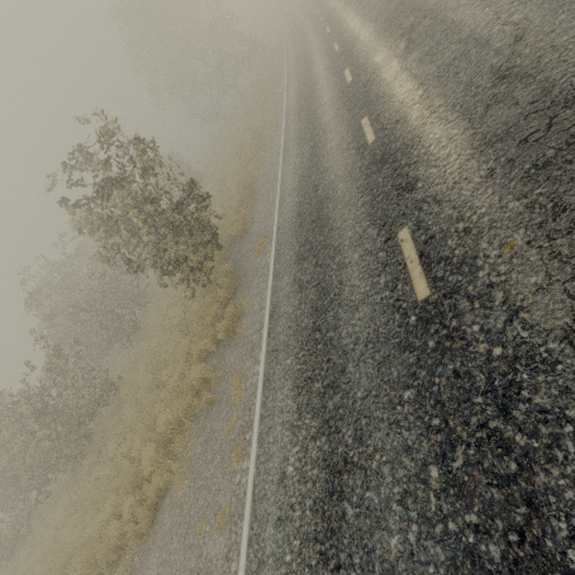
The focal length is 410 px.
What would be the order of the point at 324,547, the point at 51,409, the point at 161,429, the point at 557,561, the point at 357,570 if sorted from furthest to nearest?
the point at 51,409
the point at 161,429
the point at 324,547
the point at 357,570
the point at 557,561

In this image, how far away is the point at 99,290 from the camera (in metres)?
19.4

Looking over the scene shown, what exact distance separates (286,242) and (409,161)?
381 centimetres

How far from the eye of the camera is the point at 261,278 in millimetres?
10859

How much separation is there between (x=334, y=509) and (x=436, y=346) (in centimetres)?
211

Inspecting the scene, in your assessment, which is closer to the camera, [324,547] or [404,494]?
[404,494]

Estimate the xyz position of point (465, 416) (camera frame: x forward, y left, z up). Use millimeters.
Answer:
(3889, -1601, -1173)

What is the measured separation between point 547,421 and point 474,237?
233cm

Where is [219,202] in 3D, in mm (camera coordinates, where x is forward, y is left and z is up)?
(21002, 3651, 4500)

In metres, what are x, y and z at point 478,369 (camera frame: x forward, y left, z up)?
(4.05, -1.78, -0.77)

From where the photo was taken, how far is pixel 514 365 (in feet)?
12.4

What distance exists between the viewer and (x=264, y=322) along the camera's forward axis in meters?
9.18

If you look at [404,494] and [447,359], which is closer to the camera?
[404,494]

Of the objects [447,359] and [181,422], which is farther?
[181,422]

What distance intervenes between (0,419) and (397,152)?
17209 mm

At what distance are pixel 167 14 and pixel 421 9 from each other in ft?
108

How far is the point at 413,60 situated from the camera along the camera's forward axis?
9.46 metres

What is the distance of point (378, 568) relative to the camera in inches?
149

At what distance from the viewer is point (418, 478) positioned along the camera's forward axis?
12.9 ft

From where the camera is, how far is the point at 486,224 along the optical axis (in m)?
4.95

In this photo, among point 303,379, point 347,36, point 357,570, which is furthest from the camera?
point 347,36

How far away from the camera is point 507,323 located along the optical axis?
13.3 feet

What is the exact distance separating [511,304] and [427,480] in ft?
6.06
